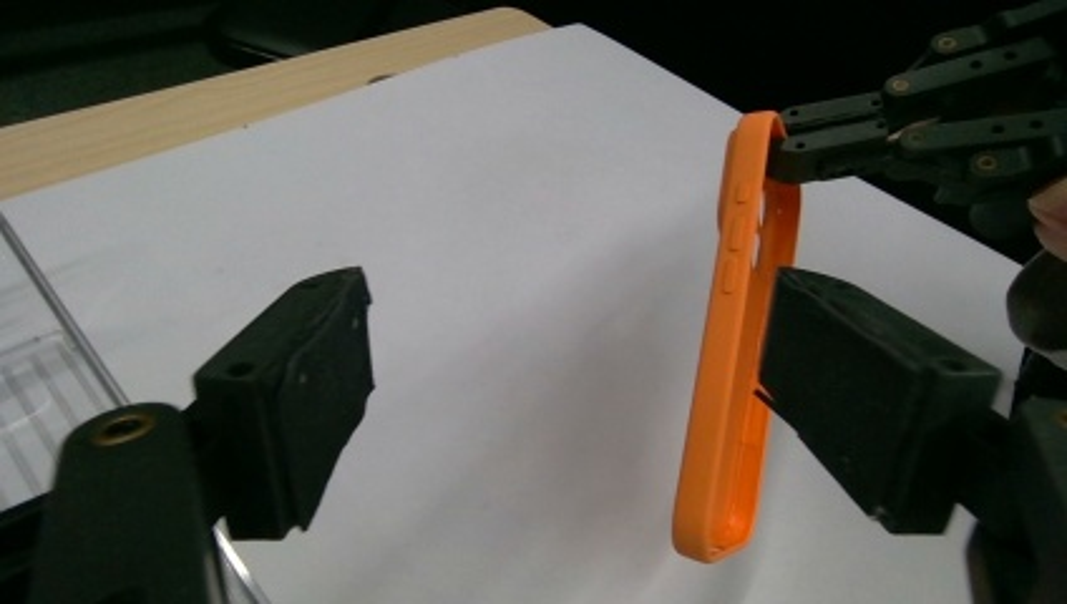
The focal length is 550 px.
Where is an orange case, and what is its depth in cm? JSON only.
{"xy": [715, 499], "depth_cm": 16.2}
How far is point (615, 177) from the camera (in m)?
0.425
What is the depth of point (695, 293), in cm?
35.9
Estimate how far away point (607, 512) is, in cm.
25.1
